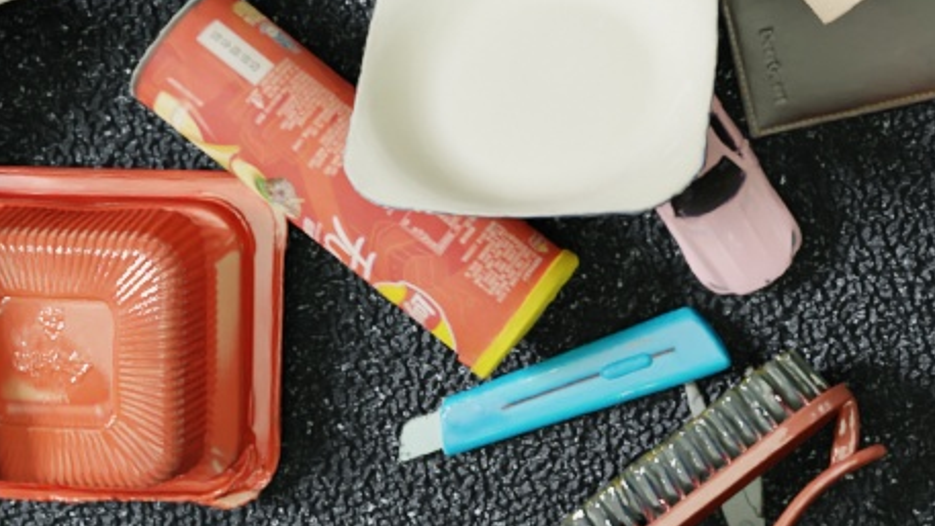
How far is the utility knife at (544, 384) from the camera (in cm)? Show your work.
Edges: (400, 442), (717, 336)
Real size parallel to the image plane: about 15.9 cm
Apparent size = sqrt((717 - 400)^2 + (442 - 336)^2) = 334 px
Focal length: about 1880 px
Distance from the camera = focal length * real size / apparent size = 1880 * 15.9 / 334 = 89.5 cm
